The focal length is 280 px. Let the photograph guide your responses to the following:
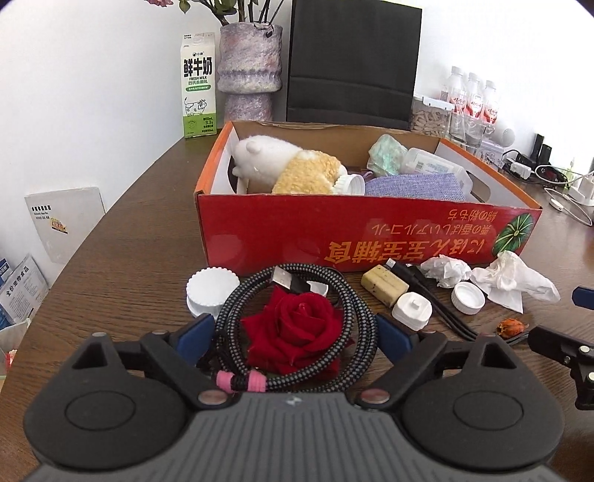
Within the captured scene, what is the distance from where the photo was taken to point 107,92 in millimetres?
528

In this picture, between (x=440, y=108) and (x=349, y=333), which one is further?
(x=440, y=108)

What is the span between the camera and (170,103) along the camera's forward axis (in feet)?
1.884

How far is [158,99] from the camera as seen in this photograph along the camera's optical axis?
0.565 metres

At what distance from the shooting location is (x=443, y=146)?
374 millimetres

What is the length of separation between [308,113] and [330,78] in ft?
0.284

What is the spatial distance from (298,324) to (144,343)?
0.078 metres

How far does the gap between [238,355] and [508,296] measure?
0.236 meters

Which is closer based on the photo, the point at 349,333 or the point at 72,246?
the point at 349,333

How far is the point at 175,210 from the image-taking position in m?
0.292

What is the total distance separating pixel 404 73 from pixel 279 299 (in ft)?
1.760

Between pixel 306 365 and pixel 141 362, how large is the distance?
7.9 cm

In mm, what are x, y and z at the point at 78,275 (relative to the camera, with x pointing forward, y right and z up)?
(198, -199, -25)

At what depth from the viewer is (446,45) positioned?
0.479 m

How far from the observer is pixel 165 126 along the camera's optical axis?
61.1 cm

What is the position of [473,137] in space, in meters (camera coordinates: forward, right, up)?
(0.485, 0.397, 0.246)

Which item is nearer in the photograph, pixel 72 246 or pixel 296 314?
pixel 296 314

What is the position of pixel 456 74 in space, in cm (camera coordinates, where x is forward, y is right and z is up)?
(50.0, 40.1, 43.2)

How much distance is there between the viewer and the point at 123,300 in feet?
0.603

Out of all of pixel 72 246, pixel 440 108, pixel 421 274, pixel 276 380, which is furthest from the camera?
pixel 72 246

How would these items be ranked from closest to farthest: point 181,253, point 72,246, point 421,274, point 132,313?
point 132,313, point 421,274, point 181,253, point 72,246

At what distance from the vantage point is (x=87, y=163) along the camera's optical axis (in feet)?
2.102

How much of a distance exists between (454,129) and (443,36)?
0.272 meters
